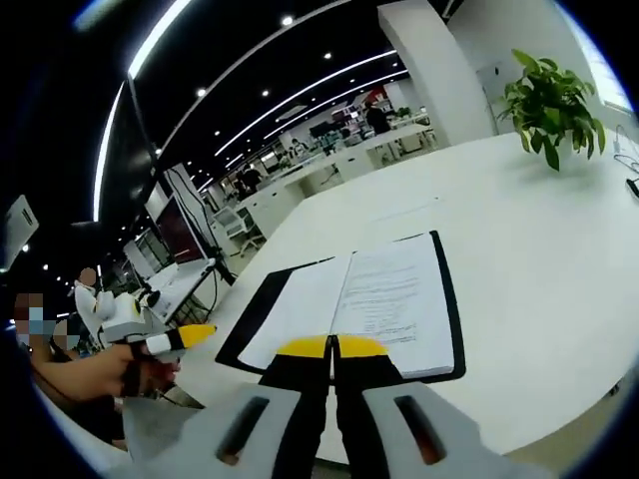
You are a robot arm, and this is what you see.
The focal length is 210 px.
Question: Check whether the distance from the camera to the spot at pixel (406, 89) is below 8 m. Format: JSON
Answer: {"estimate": true}

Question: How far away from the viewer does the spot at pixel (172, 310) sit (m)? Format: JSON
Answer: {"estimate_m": 0.45}

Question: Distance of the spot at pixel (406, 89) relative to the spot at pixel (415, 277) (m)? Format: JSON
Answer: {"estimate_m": 7.15}

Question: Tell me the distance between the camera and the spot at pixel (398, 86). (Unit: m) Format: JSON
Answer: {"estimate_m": 4.95}

